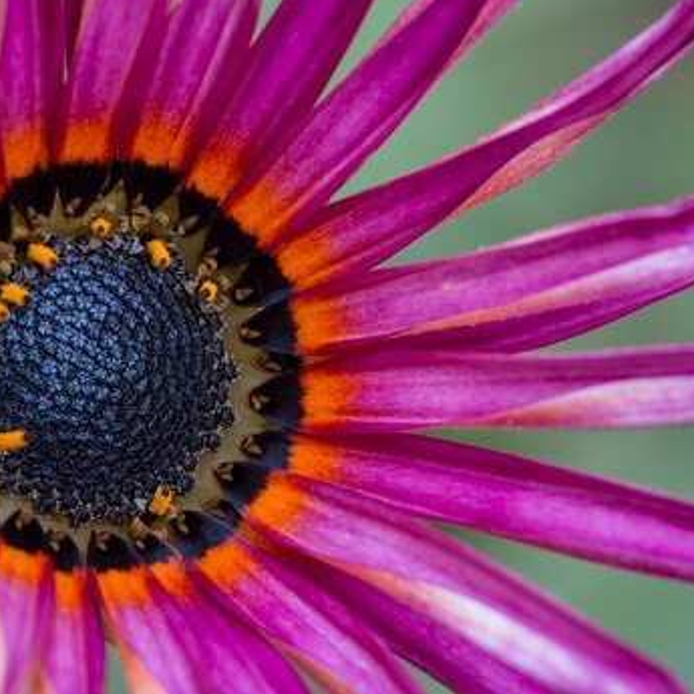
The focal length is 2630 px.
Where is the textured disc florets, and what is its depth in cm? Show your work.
Position in the image: (101, 383)
Edge pixels: (51, 513), (149, 260)
Size in the image = √((149 − 51)² + (513 − 260)²) = 271 px
True size ≈ 1.3 cm
Depth = focal length × true size ÷ size in the image = 2630 × 1.3 ÷ 271 = 12.6 cm
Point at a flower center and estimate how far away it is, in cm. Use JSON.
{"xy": [89, 361], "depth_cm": 12.5}
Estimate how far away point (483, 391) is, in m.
0.117
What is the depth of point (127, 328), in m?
0.126
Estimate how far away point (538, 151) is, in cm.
12.0
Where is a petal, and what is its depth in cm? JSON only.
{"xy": [538, 129], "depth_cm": 11.7}
